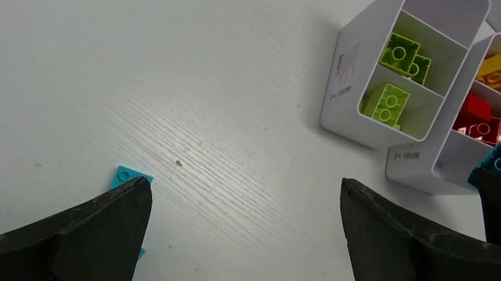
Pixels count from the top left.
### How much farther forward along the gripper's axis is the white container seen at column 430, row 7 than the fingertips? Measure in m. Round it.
0.27 m

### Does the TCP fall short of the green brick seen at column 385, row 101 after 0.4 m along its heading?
no

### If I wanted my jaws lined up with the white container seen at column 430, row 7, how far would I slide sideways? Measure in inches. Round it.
right 8 in

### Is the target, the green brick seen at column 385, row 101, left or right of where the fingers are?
right

